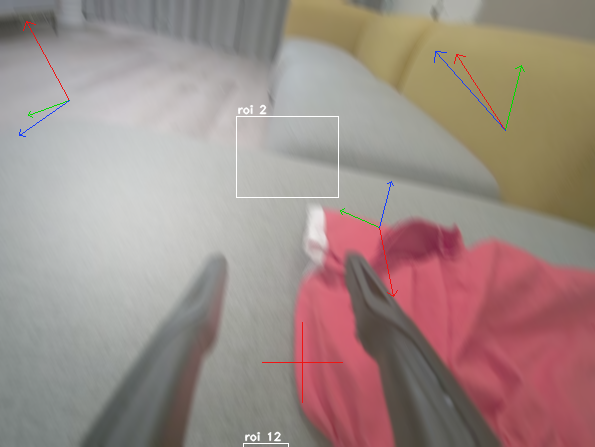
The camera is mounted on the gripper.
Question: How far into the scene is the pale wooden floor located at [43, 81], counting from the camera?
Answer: roughly 1.435 meters

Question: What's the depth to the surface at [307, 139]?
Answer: roughly 0.669 meters

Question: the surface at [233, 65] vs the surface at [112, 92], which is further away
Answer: the surface at [233, 65]

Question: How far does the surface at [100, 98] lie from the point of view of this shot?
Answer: roughly 1.431 meters

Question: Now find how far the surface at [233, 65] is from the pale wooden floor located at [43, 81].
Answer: roughly 1.653 meters

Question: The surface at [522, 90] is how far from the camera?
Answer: roughly 0.810 meters

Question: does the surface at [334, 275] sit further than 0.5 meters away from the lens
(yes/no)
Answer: no

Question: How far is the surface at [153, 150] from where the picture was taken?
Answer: roughly 0.373 meters

